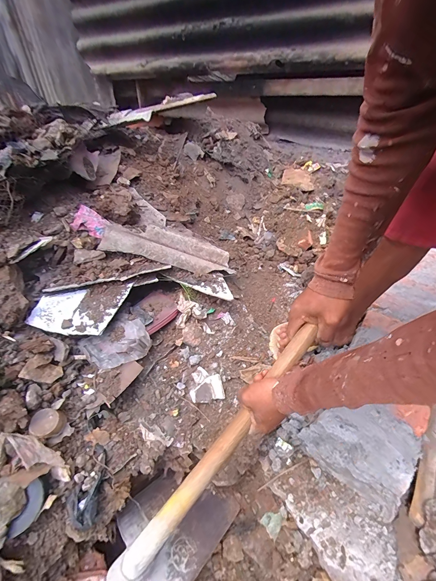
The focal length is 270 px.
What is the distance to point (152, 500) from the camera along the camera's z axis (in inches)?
22.27

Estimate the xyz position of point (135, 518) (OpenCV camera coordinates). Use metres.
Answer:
(-0.160, 0.443, 0.528)

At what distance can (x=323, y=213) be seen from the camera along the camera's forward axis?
3.242 ft

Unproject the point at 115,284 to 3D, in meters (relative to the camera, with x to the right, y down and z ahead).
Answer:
(-0.226, -0.014, 0.600)

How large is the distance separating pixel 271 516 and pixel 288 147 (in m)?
2.505

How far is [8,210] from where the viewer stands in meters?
0.518

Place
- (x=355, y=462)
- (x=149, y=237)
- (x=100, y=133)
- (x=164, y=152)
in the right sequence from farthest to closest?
1. (x=164, y=152)
2. (x=100, y=133)
3. (x=149, y=237)
4. (x=355, y=462)

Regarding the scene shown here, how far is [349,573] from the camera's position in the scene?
0.493 meters

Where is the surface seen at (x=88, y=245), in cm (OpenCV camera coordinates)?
(-28.9, -9.9, 60.6)

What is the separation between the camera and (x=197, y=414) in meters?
0.563

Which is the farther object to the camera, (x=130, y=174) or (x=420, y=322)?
(x=130, y=174)

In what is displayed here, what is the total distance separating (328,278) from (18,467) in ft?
1.803

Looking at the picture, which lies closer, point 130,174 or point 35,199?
point 35,199

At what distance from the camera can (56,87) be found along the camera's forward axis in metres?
2.082

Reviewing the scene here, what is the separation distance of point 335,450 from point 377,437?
96 millimetres

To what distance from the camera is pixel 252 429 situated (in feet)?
1.301

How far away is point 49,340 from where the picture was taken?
504 mm

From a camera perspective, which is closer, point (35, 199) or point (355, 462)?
point (355, 462)

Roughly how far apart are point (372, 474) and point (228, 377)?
31.3cm

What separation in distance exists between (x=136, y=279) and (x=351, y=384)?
480mm

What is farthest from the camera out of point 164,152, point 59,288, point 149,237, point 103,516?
point 164,152

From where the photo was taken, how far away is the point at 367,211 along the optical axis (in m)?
0.333

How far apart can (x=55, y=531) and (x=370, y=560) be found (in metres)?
0.547
